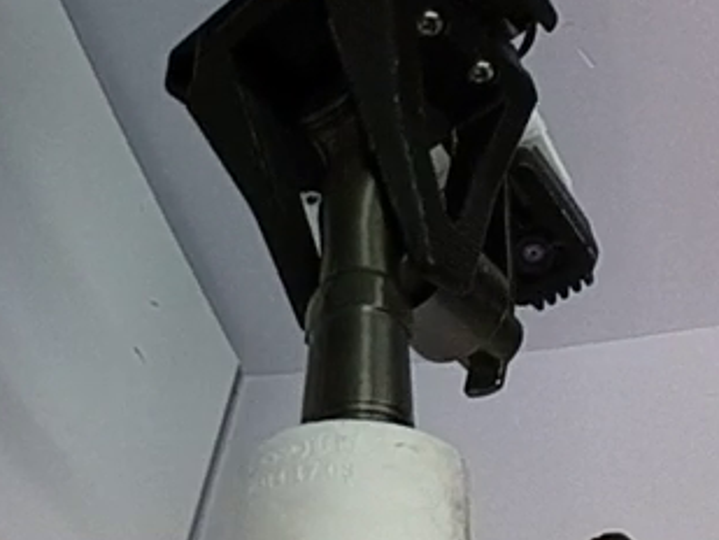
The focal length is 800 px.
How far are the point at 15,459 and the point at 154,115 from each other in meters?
0.37

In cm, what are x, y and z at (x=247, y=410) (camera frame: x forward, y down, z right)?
(96.3, 17.2, -13.4)

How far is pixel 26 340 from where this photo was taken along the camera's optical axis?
0.59 m

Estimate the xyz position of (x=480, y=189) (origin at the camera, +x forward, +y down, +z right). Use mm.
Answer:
(180, -18, 27)

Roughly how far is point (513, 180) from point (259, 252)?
64.3 centimetres

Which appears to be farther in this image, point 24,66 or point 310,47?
point 24,66

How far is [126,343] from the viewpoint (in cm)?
73.8

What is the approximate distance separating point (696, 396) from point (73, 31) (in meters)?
0.77

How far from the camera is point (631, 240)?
824 mm

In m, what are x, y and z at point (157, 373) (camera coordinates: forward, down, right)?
(0.789, 0.107, -0.202)

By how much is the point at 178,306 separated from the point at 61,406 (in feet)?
0.79

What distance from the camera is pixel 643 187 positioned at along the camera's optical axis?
0.78 meters

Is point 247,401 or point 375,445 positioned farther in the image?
point 247,401

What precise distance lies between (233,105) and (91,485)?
54.9 cm

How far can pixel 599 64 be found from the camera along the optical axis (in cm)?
69.0

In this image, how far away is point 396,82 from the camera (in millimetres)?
166

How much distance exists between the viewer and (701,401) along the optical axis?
0.84 metres

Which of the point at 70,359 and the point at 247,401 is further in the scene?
the point at 247,401

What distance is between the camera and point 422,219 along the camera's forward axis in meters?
0.16

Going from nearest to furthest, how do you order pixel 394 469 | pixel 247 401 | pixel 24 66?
pixel 394 469 → pixel 24 66 → pixel 247 401

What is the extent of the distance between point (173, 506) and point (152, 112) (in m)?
0.40

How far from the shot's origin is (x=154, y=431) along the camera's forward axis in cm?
77.2

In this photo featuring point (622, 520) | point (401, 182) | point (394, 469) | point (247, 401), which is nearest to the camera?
point (394, 469)
